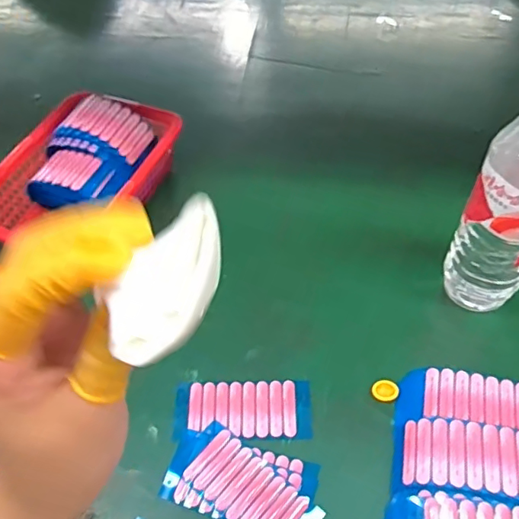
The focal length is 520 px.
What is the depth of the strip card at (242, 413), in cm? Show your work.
Edge pixels: (174, 413), (310, 408)
Actual span ≈ 11.9 cm
Span in pixels = √((310 - 174)² + (413 - 408)²) = 136 px
Depth = focal length × actual span / span in pixels = 520 × 11.9 / 136 = 45.5 cm
